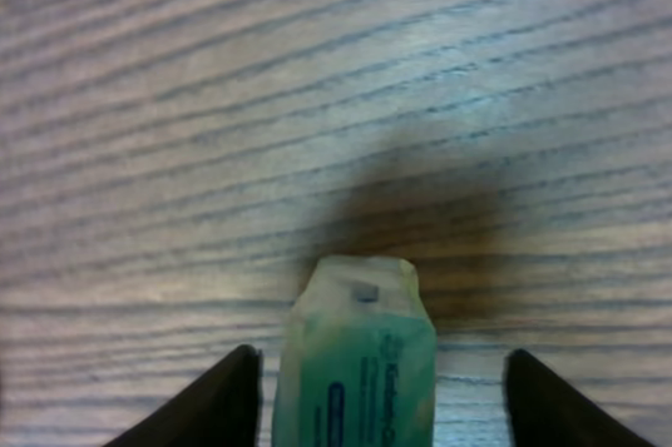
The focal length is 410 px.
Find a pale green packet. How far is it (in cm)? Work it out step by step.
Location: (354, 398)
Edge pixels: (283, 351), (434, 351)
Apparent size = 434 - 283 = 151 px
Actual size: about 2.7 cm
Depth = focal length * actual size / apparent size = 410 * 2.7 / 151 = 7.3 cm
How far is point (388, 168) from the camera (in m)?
0.114
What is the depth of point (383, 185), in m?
0.114
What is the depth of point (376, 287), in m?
0.084
